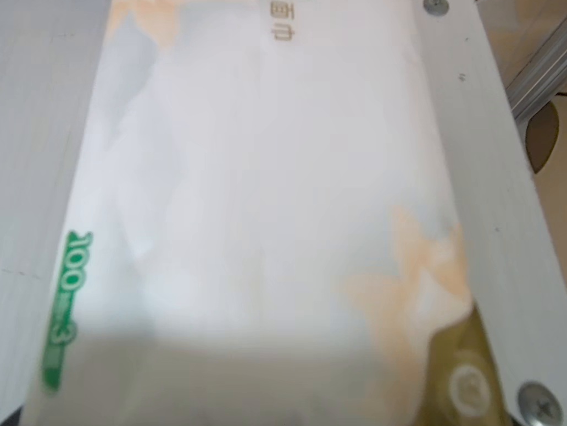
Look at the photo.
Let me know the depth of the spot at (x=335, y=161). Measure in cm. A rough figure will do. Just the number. 9
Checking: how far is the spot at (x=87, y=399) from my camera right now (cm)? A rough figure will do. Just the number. 7
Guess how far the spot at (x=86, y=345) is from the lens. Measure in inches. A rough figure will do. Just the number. 3
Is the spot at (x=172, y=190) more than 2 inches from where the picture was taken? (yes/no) yes
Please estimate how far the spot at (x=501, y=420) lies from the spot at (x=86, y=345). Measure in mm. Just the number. 80
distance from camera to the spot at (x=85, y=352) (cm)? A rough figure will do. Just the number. 7
